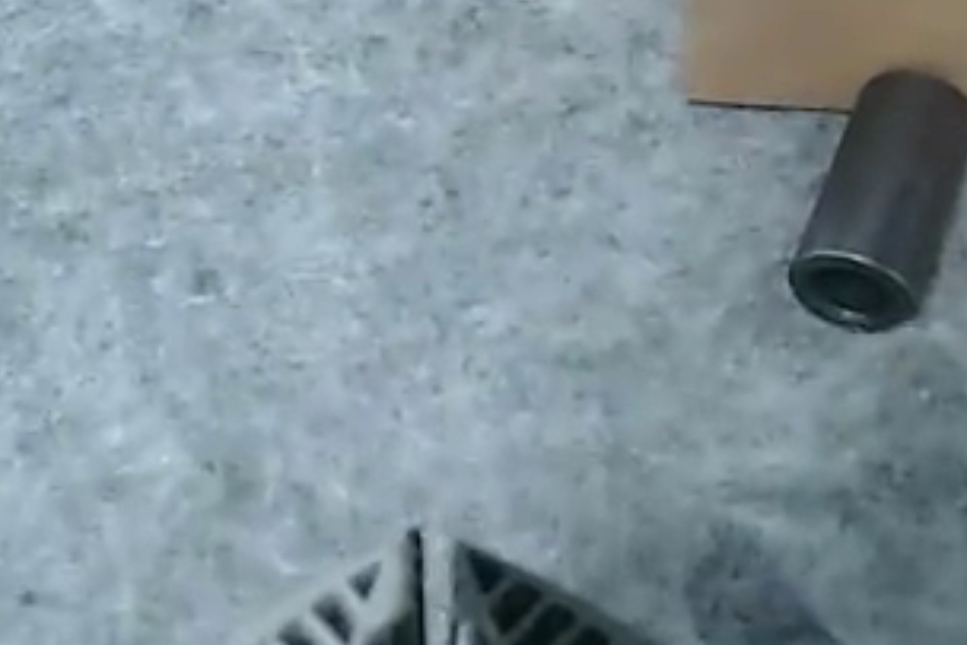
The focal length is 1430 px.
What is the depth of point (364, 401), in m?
0.191
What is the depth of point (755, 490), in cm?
18.5
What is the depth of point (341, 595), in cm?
11.5
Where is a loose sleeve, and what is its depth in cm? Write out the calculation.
Position in the image: (885, 198)
Endpoints: (840, 325), (939, 80)
Apparent span = sqrt((939 - 840)^2 + (325 - 80)^2) = 264 px
Real span ≈ 3.8 cm
Distance from the camera = focal length * real span / apparent span = 1430 * 3.8 / 264 = 20.6 cm
